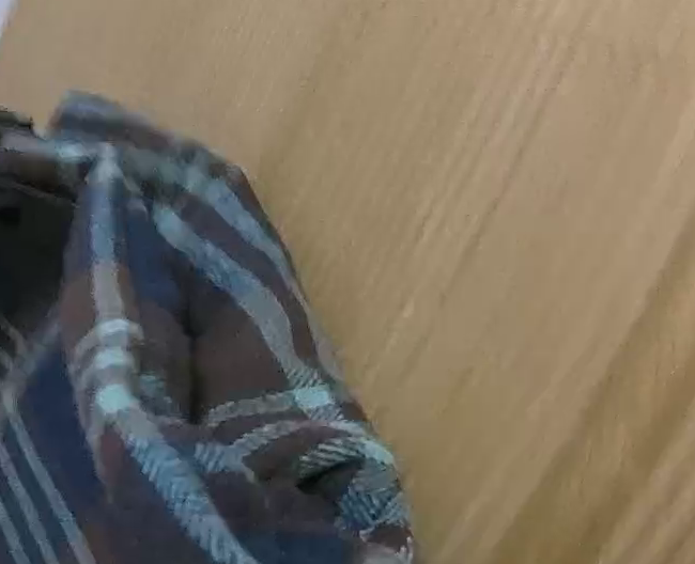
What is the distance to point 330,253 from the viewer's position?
20.2 centimetres

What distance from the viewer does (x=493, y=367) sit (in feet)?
0.498

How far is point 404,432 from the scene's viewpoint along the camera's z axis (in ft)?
0.537

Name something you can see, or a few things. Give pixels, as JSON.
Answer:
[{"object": "cloth", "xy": [191, 386]}]

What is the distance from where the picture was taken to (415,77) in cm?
19.7

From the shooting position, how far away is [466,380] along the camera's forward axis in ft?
0.511

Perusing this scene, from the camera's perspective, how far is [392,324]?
17.6 centimetres

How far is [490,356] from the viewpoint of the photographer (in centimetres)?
15.3
